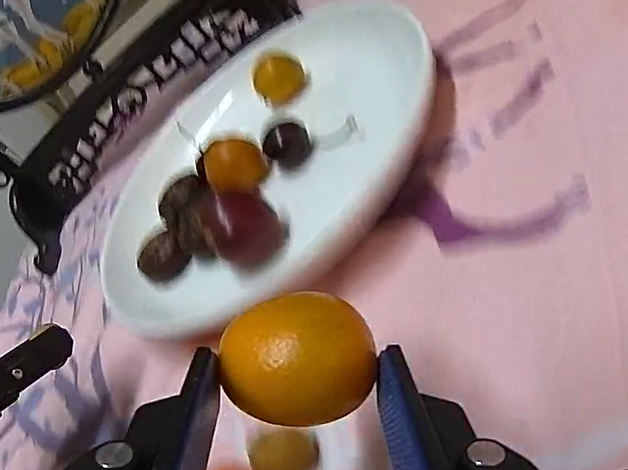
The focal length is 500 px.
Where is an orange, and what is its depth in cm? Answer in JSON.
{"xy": [297, 358], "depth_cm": 11.6}
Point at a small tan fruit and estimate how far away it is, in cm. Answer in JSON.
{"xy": [284, 455], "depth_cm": 17.3}
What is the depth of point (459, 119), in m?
0.24
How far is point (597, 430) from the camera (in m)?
0.12
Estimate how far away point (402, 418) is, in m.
0.09
